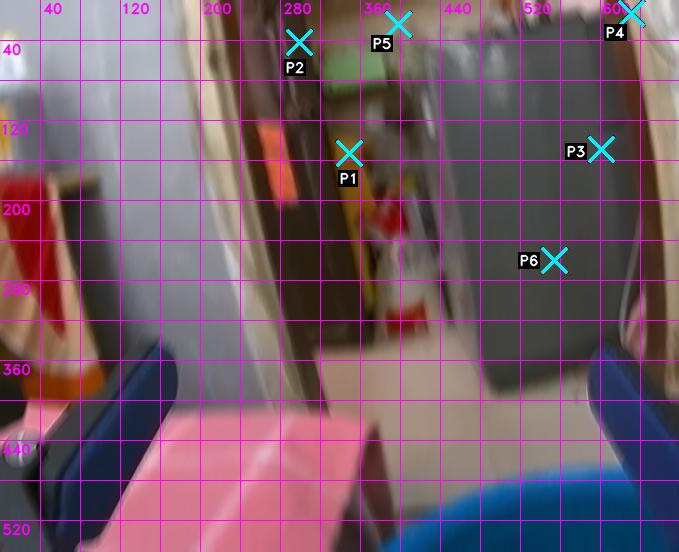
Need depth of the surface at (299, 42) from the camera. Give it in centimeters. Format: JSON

{"answer_cm": 145.1}

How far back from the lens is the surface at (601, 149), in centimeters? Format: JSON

{"answer_cm": 98.5}

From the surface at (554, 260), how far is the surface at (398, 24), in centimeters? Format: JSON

{"answer_cm": 127.2}

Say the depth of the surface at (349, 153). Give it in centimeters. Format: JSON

{"answer_cm": 161.0}

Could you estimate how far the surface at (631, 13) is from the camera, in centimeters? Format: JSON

{"answer_cm": 59.7}

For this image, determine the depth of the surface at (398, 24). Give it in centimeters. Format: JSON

{"answer_cm": 181.9}

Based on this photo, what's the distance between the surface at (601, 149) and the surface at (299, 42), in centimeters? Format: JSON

{"answer_cm": 98.5}

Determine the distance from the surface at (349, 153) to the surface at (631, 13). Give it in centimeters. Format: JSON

{"answer_cm": 110.1}

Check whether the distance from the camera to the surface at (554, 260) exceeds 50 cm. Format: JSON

{"answer": true}

